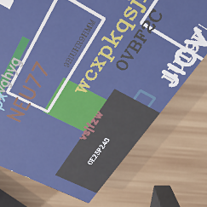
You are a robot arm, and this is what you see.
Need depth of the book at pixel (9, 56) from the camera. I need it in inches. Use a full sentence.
The camera sees the book at pixel (9, 56) at a depth of 7.2 in.
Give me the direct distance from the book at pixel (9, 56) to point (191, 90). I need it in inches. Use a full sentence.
The book at pixel (9, 56) and point (191, 90) sit about 4.6 in from each other.
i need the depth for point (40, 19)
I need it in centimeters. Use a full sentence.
The distance between the lens and point (40, 19) is 17.7 cm.
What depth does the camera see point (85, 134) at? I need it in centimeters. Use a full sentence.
In this image, the depth of point (85, 134) is roughly 21.1 cm.
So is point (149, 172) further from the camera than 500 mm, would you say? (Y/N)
N
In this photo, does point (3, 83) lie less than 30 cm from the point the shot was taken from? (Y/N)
Y
